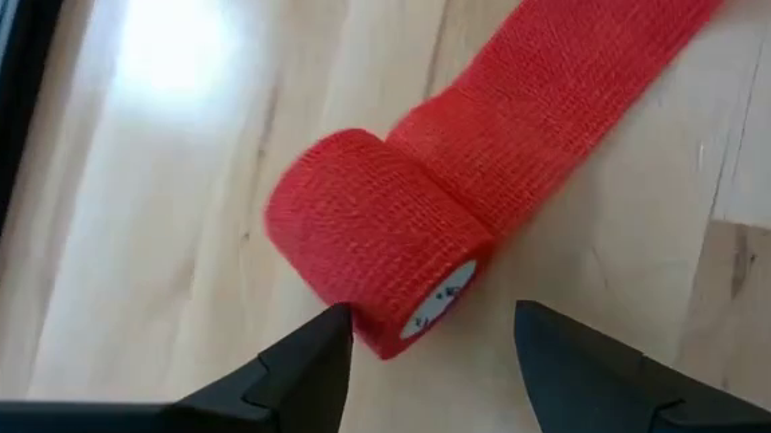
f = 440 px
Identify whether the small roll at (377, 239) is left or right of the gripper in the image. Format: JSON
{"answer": "left"}

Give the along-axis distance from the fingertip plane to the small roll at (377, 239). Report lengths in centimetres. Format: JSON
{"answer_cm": 0.8}

